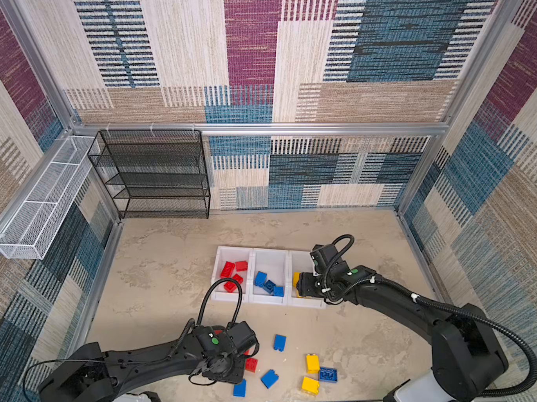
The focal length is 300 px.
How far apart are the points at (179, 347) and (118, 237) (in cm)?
76.6
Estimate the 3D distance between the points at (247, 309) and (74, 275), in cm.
57.6
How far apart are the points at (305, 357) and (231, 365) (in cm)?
24.6
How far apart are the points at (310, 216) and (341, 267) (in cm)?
53.3
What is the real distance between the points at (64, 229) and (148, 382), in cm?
64.2
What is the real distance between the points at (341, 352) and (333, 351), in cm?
2.4
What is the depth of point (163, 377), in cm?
52.7
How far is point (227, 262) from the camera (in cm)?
104.3
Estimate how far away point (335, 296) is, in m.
0.674
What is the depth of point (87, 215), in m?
1.057
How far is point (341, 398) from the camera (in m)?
0.793
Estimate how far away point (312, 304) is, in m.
0.924
